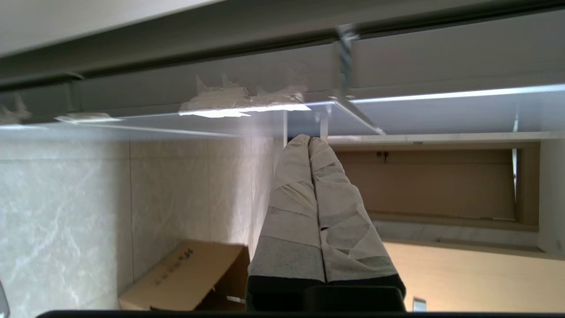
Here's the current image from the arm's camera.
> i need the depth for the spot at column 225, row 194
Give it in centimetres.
The camera is 212.6 cm from the spot at column 225, row 194.
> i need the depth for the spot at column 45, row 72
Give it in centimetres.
The camera is 37.1 cm from the spot at column 45, row 72.
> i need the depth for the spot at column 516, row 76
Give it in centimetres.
The camera is 18.5 cm from the spot at column 516, row 76.
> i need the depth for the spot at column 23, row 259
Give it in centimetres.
The camera is 101.0 cm from the spot at column 23, row 259.
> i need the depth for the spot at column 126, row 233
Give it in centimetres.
The camera is 137.6 cm from the spot at column 126, row 233.
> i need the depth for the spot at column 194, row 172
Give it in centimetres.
The camera is 183.0 cm from the spot at column 194, row 172.
